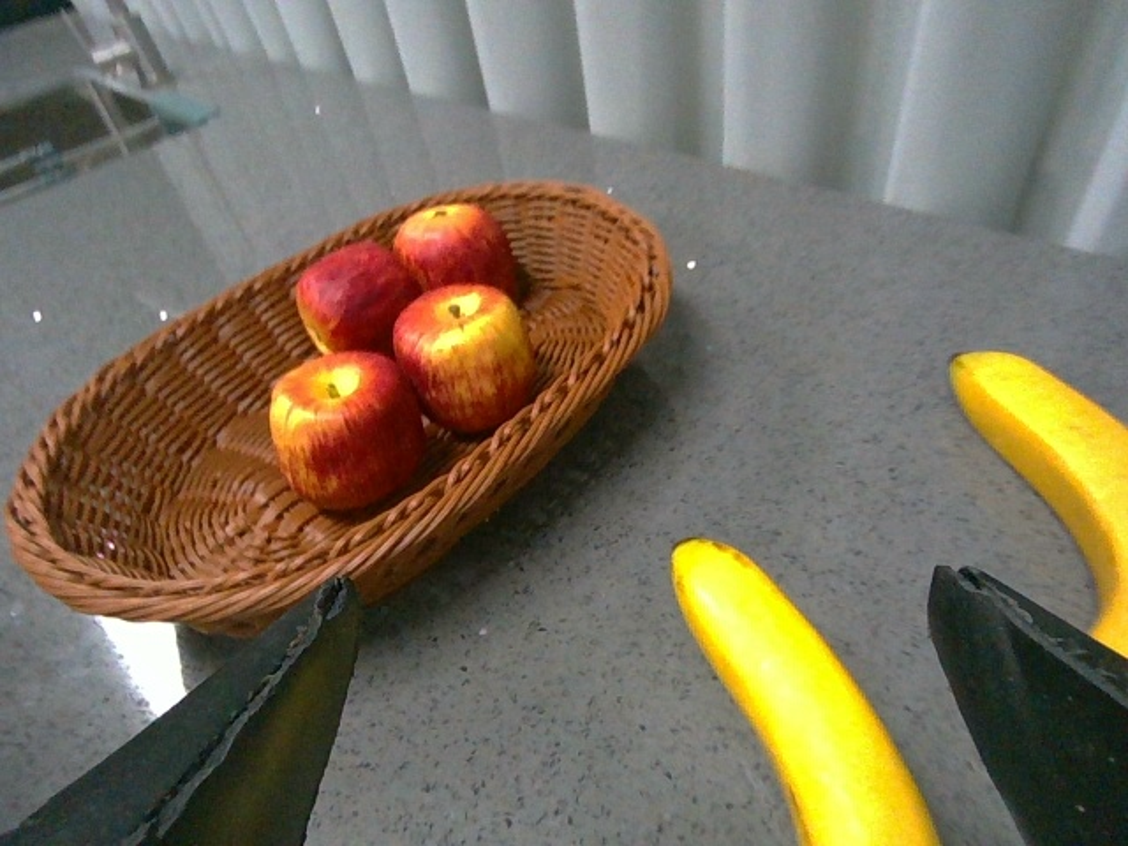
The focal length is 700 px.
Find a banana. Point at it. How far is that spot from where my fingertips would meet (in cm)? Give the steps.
Where the fingertips would meet: pixel (619, 589), depth ≈ 10.0 cm
Banana: pixel (852, 792), depth ≈ 20.3 cm
Ahead = object depth - fingertip depth = 20.3 - 10.0 = 10.3 cm
Right of the fingertips ≈ 7.6 cm
Down from the fingertips ≈ 8.3 cm
Total distance = sqrt(ahead^2 + right^2 + down^2) = sqrt(10.3^2 + 7.6^2 + 8.3^2) = 15.3 cm
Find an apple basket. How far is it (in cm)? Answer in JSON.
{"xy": [154, 510], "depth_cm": 35.6}
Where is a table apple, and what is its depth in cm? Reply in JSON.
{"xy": [355, 291], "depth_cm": 38.0}
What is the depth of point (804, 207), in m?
0.556
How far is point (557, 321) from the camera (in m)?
0.426
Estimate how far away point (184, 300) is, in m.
0.560
